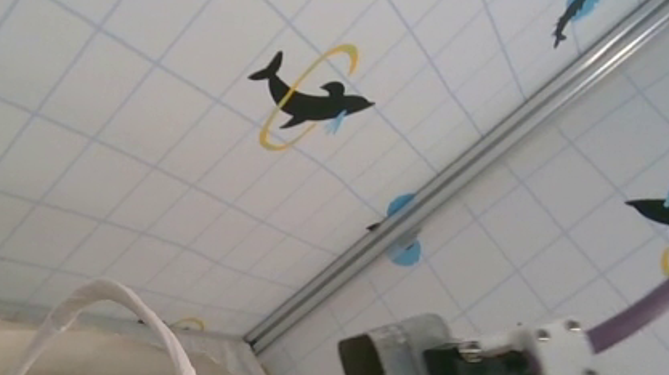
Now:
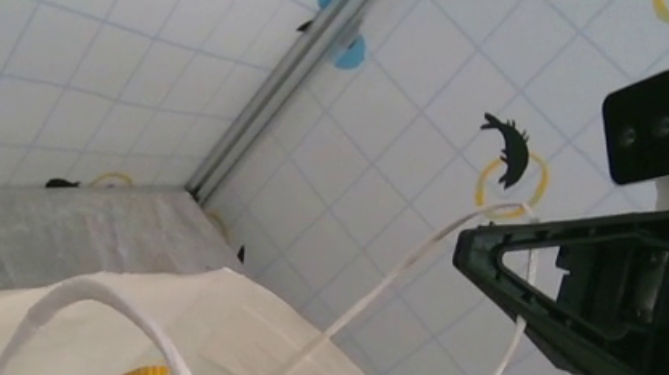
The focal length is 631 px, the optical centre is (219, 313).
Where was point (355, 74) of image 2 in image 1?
[409, 271]
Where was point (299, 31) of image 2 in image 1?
[367, 229]
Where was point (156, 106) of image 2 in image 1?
[244, 271]
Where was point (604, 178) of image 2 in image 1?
out of view
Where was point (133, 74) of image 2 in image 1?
[237, 245]
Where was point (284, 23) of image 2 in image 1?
[358, 222]
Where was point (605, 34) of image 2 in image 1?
[622, 280]
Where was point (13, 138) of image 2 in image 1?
[131, 280]
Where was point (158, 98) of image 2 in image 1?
[247, 265]
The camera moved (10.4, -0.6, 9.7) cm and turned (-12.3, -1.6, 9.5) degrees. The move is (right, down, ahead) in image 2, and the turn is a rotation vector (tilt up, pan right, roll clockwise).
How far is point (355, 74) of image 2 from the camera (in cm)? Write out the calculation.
Same point in image 1: (409, 271)
Lens distortion: small
With the camera's turn undone = (409, 271) rotated by (12.3, 1.6, -9.5) degrees = (416, 96)
Parallax in x = 416 - 355 = 61 px
Pixels from centre = 416 - 219 = 197 px
Depth = (focal length * move right - pixels from centre * move ahead) / parallax = (631 * 10.4 - 197 * 9.7) / 61 = (6562.4 - 1910.9) / 61 = 4651.5 / 61 = 76.3 cm
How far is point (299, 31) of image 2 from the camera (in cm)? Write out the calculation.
Same point in image 1: (367, 229)
Lens distortion: small
With the camera's turn undone = (367, 229) rotated by (12.3, 1.6, -9.5) degrees = (366, 57)
Parallax in x = 366 - 299 = 67 px
Pixels from centre = 366 - 219 = 147 px
Depth = (focal length * move right - pixels from centre * move ahead) / parallax = (631 * 10.4 - 147 * 9.7) / 67 = (6562.4 - 1425.9) / 67 = 5136.5 / 67 = 76.7 cm
